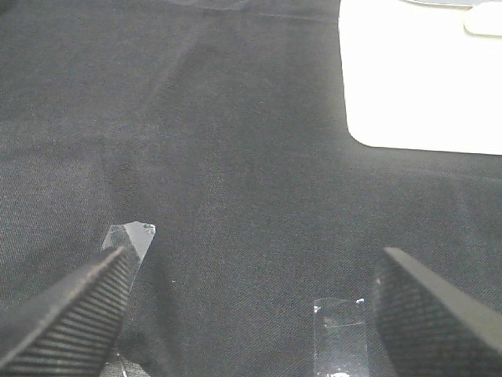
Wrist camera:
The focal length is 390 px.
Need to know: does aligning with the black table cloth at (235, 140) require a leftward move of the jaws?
yep
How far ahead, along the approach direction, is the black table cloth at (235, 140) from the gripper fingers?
About 381 mm along the axis.
